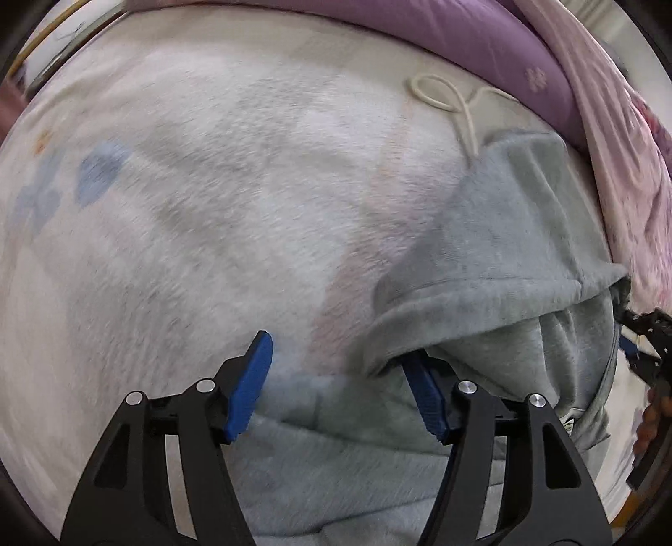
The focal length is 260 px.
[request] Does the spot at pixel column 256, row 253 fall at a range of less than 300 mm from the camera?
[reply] Yes
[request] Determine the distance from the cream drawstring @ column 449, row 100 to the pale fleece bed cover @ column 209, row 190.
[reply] Looks like 223 mm.
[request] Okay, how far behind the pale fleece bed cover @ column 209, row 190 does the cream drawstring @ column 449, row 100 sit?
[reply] 48 mm farther.
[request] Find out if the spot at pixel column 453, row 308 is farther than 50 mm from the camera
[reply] Yes
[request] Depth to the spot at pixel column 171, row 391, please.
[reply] 114 mm.
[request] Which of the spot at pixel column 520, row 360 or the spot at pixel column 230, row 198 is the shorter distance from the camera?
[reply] The spot at pixel column 520, row 360 is closest.
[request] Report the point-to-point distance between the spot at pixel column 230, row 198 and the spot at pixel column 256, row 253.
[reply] Around 39 mm, point to point.
